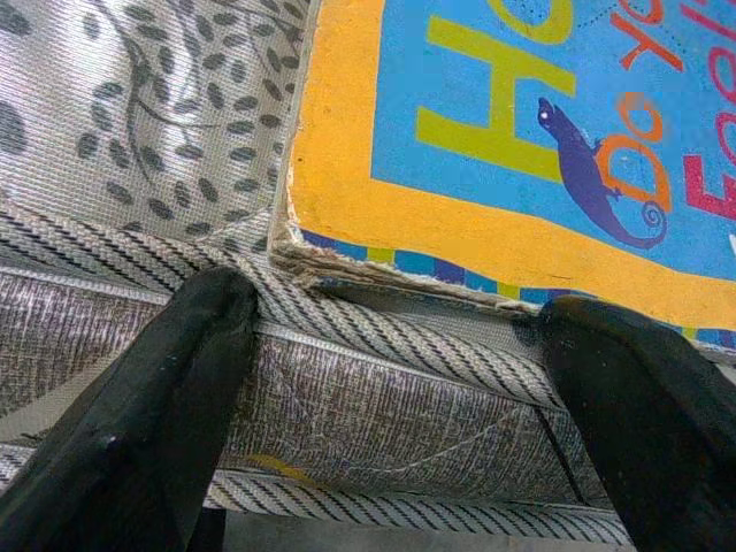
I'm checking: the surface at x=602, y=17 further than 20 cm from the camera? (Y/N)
N

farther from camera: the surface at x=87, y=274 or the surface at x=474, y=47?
That would be the surface at x=474, y=47.

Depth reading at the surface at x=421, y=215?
It's roughly 9.7 cm from the lens.

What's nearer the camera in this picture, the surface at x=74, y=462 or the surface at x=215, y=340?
It looks like the surface at x=74, y=462 is nearer.

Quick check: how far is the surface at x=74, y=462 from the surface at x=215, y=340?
approx 2.6 cm

